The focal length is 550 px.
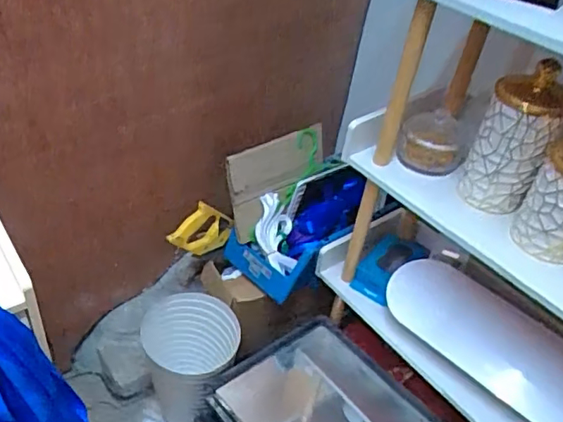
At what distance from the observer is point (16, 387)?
0.59m

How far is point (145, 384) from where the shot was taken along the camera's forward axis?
137.8 cm

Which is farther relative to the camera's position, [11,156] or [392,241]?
[392,241]

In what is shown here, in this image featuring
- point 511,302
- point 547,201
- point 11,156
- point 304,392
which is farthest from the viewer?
point 304,392

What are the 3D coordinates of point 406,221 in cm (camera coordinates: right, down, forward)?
(28.4, 2.5, 135.1)

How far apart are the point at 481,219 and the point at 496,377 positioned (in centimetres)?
47.2

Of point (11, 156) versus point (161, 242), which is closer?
point (11, 156)

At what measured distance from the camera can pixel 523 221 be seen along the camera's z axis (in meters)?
0.90

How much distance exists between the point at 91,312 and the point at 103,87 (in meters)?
0.66

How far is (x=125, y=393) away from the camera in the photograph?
1.38m

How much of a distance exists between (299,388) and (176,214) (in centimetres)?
61.9

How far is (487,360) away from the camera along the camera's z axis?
4.097 feet

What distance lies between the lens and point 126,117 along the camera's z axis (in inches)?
43.58

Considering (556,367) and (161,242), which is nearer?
(556,367)

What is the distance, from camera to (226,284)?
4.327 ft

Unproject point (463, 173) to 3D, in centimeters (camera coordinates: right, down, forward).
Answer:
(29.5, -6.1, 98.2)

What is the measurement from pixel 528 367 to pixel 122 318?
3.140 feet

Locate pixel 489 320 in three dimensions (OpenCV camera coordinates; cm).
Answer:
(42.1, 22.8, 122.3)

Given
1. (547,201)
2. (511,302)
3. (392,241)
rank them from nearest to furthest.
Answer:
(547,201)
(511,302)
(392,241)

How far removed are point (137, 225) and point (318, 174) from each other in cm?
46.3

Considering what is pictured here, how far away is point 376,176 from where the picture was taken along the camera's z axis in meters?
1.07

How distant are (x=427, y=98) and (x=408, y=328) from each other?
47.1 centimetres

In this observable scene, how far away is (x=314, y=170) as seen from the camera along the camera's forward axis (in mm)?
1382
